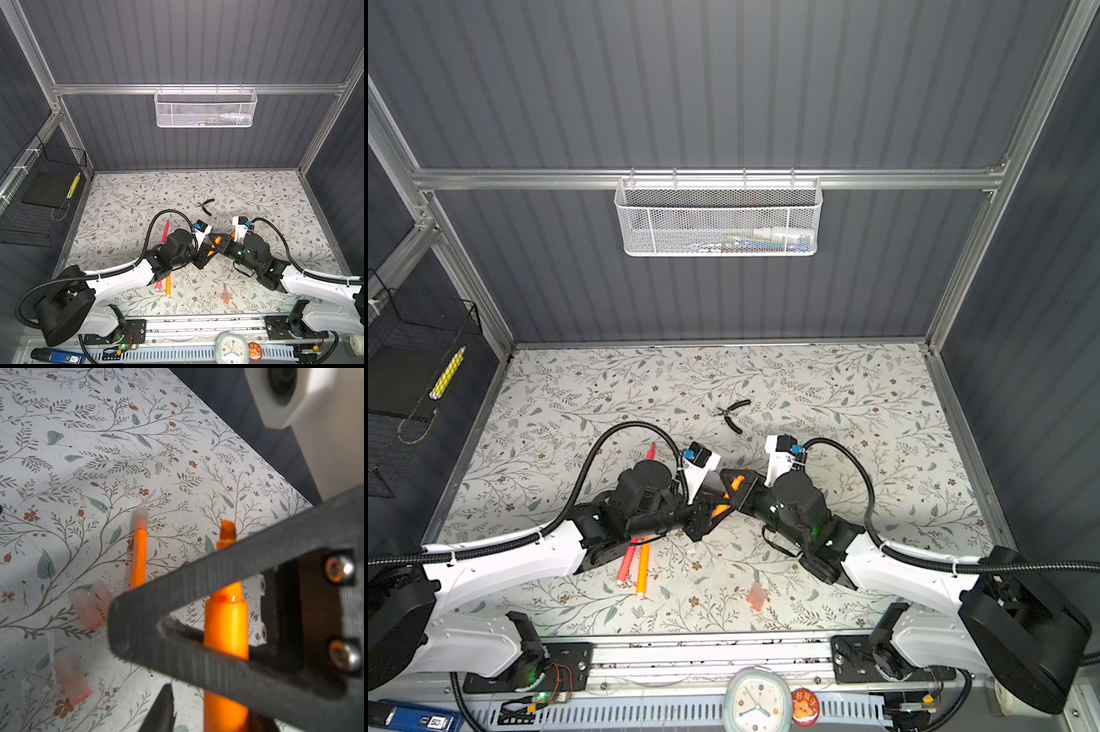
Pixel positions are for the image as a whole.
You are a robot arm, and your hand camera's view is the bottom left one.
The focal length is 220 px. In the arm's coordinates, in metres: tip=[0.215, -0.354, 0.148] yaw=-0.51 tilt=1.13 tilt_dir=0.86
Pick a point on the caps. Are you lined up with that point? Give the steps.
Caps: pixel (91, 605)
Going straight down, the gripper lands at: (145, 719)
Offset right in the image ≈ -0.066 m
Offset up in the image ≈ 0.085 m
Image right, in the arm's axes = (cos(yaw), sin(yaw)) = (cos(-0.51), sin(-0.51)) = (0.873, -0.488)
Image up, in the arm's axes = (-sin(yaw), cos(yaw)) = (0.488, 0.873)
Move = offset right · image right + offset up · image up = -0.066 · (0.873, -0.488) + 0.085 · (0.488, 0.873) = (-0.016, 0.106) m
Goal = tip + move = (0.215, -0.354) + (-0.016, 0.106) = (0.199, -0.248) m
Length of the move = √((-0.016)² + 0.106²) = 0.107 m
Lined up (within 0.02 m)? 0.107 ≥ 0.02, so no
